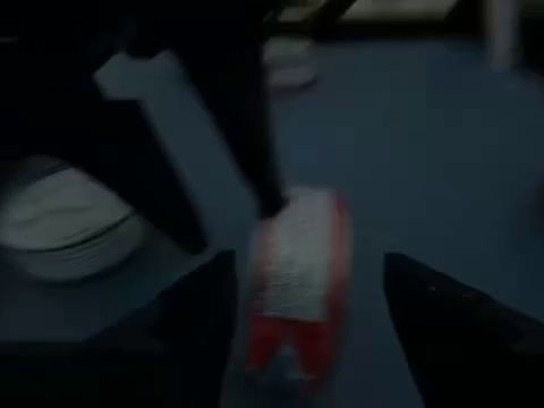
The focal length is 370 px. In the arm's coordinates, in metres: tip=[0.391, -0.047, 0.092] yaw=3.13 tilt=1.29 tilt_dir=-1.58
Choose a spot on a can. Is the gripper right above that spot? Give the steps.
Can: at (298, 278)
Going straight down, the gripper lands at: (314, 311)
Gap right in the picture ≈ -0.005 m
Gap up in the picture ≈ 0.009 m
Picture right, in the arm's axes = (cos(yaw), sin(yaw)) = (cos(3.13), sin(3.13)) = (-1.000, 0.012)
Picture up, in the arm's axes = (-sin(yaw), cos(yaw)) = (-0.012, -1.000)
Move = gap right × picture right + gap up × picture up = -0.005 × (-1.000, 0.012) + 0.009 × (-0.012, -1.000) = (0.005, -0.009) m
Goal = tip + move = (0.391, -0.047) + (0.005, -0.009) = (0.396, -0.056) m
Length of the move = √(0.005² + (-0.009)²) = 0.010 m
Lined up (within 0.02 m)? 0.010 < 0.02, so yes
